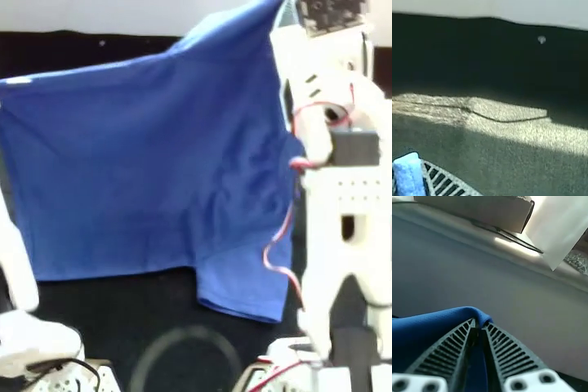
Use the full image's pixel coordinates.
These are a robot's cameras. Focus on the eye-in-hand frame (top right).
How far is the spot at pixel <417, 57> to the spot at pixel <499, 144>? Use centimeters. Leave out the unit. 14.8
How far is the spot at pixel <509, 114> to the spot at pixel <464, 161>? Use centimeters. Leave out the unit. 7.7
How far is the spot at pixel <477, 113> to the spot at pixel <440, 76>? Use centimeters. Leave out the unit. 6.3
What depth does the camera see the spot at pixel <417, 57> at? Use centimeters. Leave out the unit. 38.6
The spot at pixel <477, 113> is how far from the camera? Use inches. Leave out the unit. 14.4
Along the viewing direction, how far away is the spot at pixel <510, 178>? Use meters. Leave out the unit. 0.335
